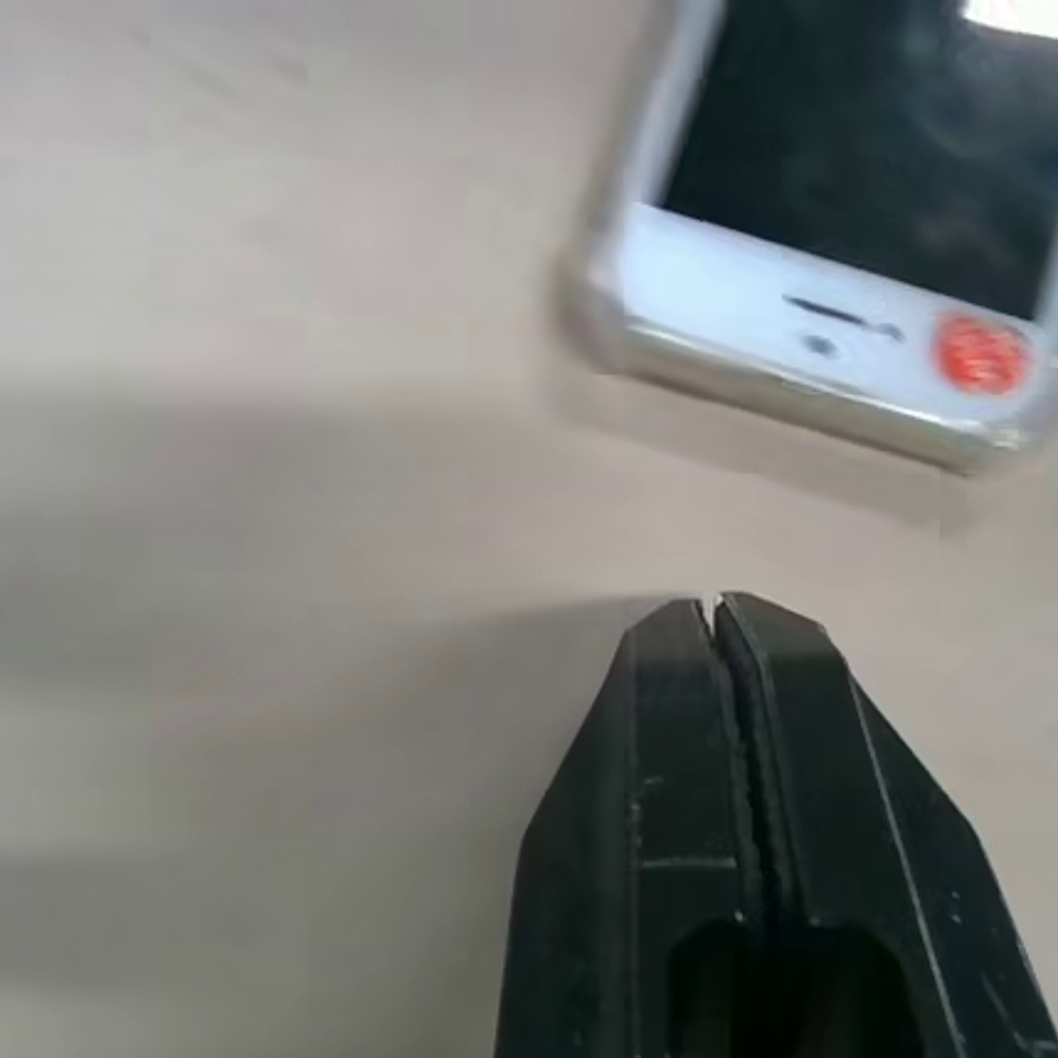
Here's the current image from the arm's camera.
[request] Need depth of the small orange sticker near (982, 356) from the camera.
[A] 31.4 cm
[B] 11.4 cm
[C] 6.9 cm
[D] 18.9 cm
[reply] [B]
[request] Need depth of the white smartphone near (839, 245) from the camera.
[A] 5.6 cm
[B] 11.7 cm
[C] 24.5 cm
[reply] [B]
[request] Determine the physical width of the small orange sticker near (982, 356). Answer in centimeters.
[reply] 1.1 cm.
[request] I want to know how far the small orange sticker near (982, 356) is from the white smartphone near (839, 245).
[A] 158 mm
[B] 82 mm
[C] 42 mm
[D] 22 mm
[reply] [D]
